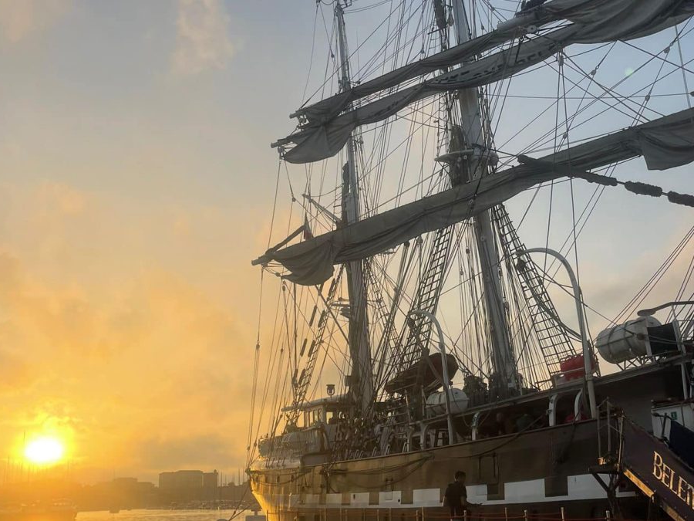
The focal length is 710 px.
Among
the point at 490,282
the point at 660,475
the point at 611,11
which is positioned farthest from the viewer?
the point at 490,282

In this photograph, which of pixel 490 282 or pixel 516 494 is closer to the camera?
pixel 516 494

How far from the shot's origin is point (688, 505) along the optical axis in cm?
866

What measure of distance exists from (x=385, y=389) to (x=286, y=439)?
8661 millimetres

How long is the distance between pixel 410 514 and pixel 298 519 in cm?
862

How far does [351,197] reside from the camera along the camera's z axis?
34.1 metres

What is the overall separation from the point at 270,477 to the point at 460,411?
14.3 m

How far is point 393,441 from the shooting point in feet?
67.8

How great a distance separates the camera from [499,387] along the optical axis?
18.3 m

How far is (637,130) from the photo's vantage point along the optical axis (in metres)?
19.1

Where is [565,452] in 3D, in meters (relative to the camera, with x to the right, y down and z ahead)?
(3.81, 3.35, 12.33)

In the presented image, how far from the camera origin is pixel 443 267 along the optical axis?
69.7 feet

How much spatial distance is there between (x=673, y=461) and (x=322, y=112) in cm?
2030

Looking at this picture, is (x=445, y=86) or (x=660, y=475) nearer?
(x=660, y=475)

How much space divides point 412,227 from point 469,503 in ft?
36.1

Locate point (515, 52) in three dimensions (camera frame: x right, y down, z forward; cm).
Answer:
(528, -653, 2217)

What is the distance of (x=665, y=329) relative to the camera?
1253 centimetres

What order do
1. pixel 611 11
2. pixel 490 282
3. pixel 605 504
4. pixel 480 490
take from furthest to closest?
pixel 490 282 → pixel 611 11 → pixel 480 490 → pixel 605 504

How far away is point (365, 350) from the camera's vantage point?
30.6 meters

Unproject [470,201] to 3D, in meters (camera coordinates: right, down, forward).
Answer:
(3.71, -1.76, 21.21)

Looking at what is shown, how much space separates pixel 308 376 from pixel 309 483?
8.85 metres

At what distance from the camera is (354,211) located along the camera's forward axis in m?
33.8
